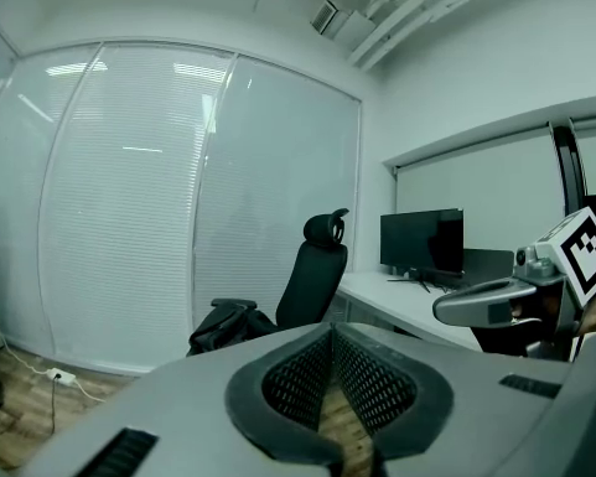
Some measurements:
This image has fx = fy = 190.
| spatial distance pixel (205, 238) to the bag at (231, 321) | 0.77 meters |
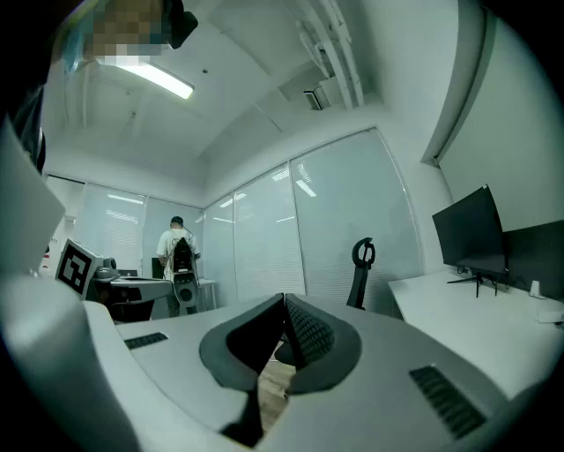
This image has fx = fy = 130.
| spatial distance pixel (208, 164) to pixel (274, 267) | 3.68 meters |
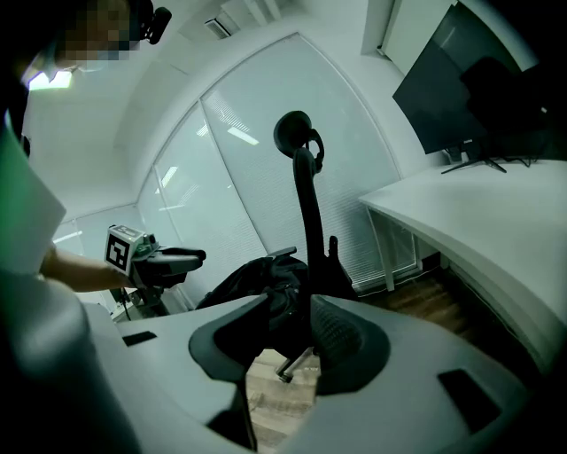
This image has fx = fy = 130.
| spatial distance pixel (185, 226) to the dark bag at (252, 276) | 1.55 meters |
